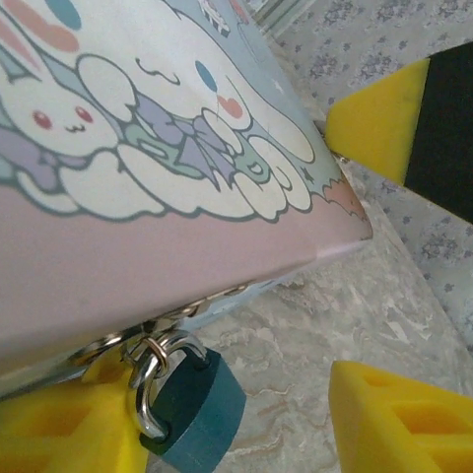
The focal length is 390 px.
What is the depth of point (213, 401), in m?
0.074
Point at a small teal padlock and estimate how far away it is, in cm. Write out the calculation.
Location: (190, 423)
Endpoints: (148, 450), (214, 351)
Size in the image = sqrt((214 - 148)^2 + (450 - 351)^2) = 119 px
True size ≈ 2.3 cm
Depth = focal length * true size / size in the image = 390 * 2.3 / 119 = 7.5 cm
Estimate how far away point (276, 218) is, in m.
0.077
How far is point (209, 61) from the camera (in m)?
0.091
